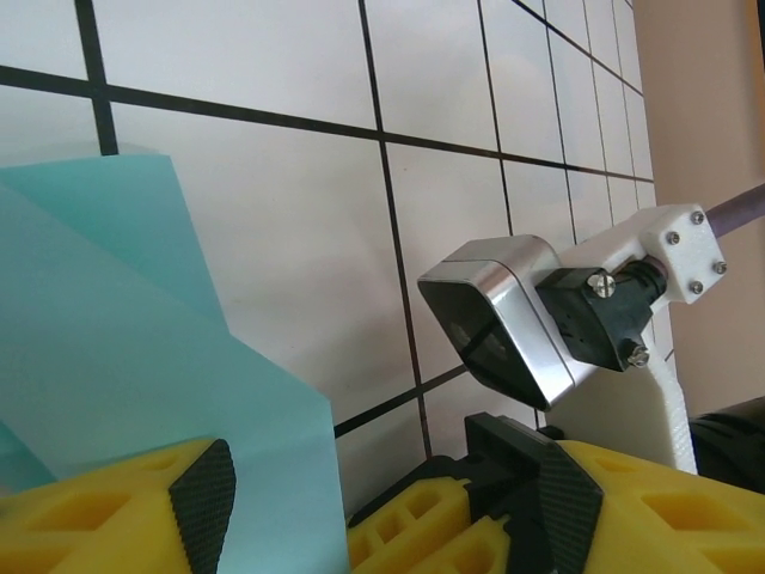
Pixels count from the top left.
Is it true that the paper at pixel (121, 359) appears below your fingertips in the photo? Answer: no
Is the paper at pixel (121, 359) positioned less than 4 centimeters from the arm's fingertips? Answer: no
